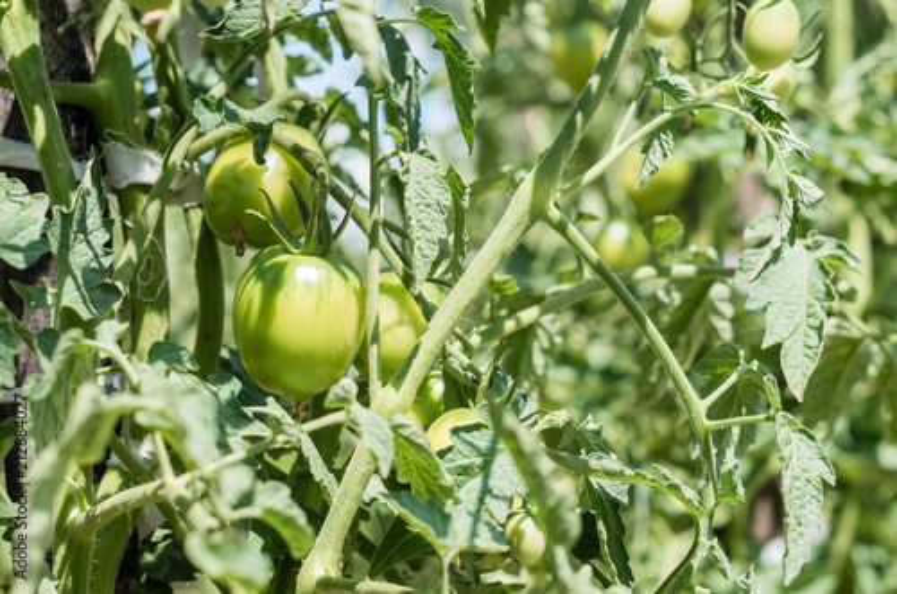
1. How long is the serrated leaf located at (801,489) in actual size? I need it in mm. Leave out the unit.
69
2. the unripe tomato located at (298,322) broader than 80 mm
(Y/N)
N.
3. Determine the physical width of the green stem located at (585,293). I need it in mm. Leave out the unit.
8
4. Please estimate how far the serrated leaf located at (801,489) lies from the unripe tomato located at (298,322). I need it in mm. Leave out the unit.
229
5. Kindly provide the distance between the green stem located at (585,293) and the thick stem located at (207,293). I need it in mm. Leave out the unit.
196
